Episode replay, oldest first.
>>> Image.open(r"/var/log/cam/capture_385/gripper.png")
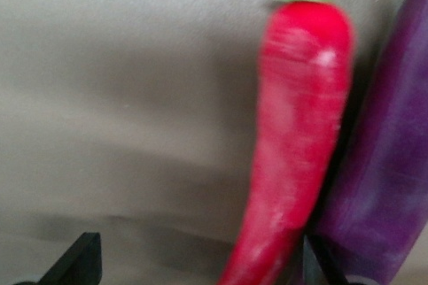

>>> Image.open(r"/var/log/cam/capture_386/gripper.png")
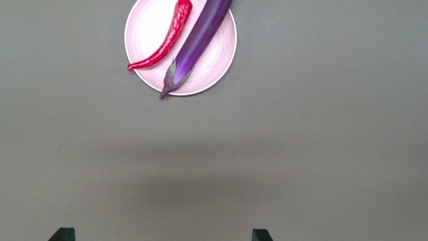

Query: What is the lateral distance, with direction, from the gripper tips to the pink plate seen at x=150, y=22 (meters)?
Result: left by 0.050 meters
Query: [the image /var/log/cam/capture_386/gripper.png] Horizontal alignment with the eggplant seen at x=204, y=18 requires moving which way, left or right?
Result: right
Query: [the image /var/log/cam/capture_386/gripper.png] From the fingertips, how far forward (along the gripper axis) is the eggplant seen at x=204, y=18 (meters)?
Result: 0.344 meters
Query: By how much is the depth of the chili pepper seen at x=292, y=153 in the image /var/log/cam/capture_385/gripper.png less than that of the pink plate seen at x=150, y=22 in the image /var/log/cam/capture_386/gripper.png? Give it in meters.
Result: 0.413 meters
